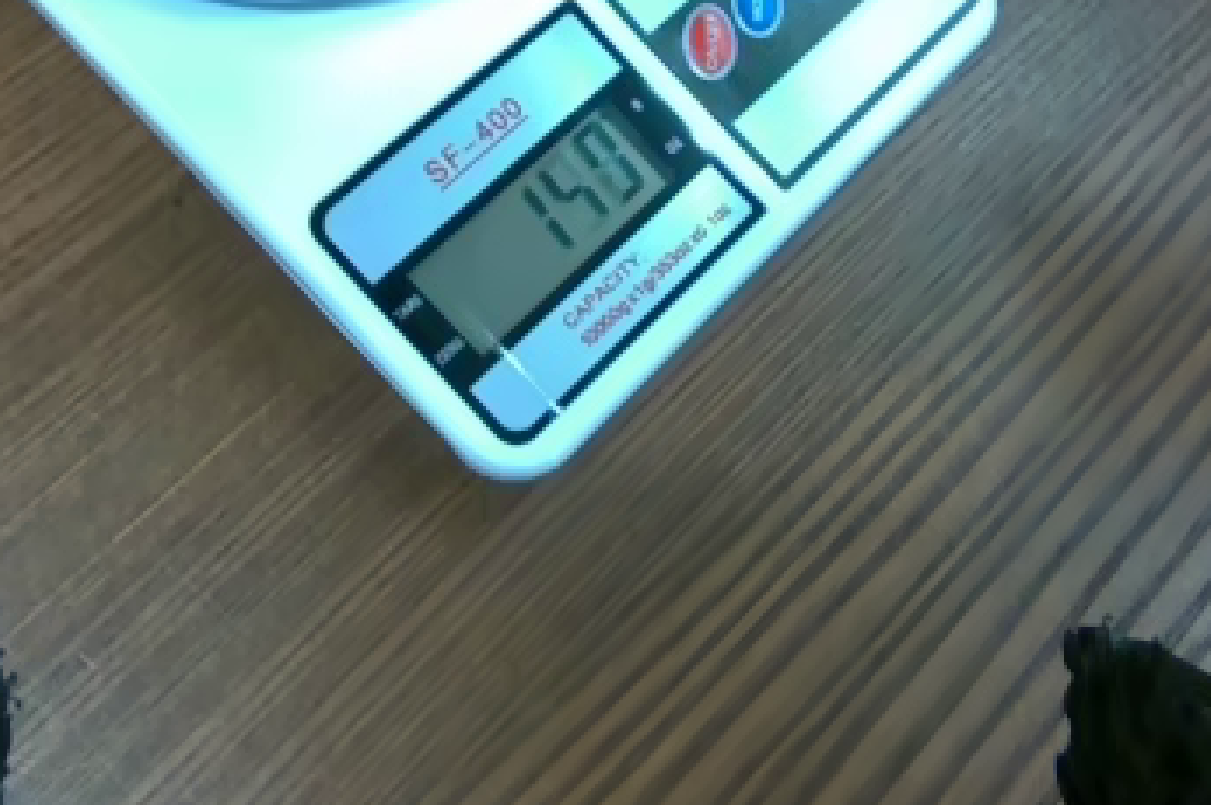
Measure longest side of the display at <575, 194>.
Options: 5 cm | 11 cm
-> 5 cm
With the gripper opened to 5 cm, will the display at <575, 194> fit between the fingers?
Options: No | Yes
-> Yes
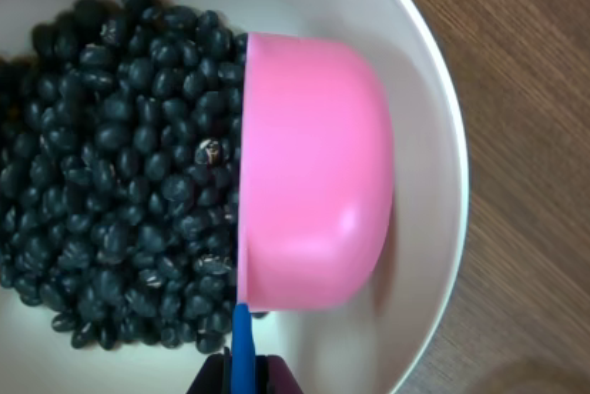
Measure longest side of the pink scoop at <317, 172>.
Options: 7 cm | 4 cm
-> 7 cm
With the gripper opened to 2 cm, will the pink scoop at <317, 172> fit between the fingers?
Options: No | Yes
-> No
